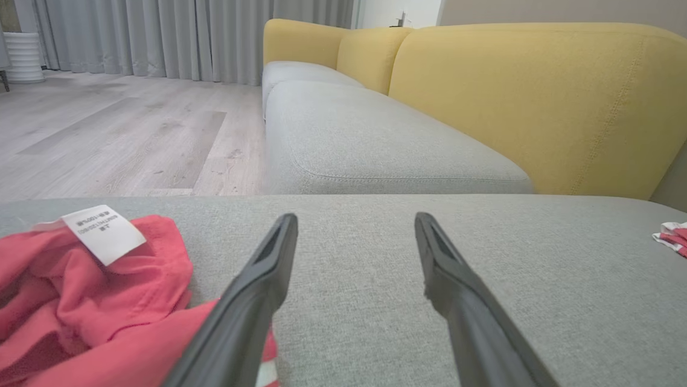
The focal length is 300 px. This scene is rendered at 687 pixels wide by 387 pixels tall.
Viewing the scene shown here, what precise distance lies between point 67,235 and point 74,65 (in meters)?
3.792

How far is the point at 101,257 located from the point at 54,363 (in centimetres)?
5.2

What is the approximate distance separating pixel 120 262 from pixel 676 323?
1.264ft

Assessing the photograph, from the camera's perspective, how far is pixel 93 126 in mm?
1548

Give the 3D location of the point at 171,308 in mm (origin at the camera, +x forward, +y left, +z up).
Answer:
(159, 93, -62)

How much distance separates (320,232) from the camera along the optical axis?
0.270m

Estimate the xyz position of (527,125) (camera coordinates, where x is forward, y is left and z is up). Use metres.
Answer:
(0.711, -0.459, 0.170)

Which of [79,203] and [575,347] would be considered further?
[79,203]

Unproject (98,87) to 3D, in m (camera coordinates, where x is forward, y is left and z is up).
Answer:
(2.336, 1.927, 0.834)

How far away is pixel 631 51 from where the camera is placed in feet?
1.722

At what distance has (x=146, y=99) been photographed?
7.131 ft

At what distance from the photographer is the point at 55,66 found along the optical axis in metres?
2.770

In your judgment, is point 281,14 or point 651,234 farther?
point 281,14

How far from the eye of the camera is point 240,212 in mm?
293

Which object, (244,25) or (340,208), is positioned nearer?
(340,208)

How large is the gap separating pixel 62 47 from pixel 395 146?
3.661 m

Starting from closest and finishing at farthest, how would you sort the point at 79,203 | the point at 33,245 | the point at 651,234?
the point at 33,245 < the point at 79,203 < the point at 651,234

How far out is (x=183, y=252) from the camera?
0.198 meters

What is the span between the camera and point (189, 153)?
1.361m

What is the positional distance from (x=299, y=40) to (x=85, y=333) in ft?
8.801

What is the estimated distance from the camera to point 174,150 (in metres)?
1.381

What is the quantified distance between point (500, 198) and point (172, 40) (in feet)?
11.533

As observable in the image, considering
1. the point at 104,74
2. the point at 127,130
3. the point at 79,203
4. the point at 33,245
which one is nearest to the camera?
the point at 33,245
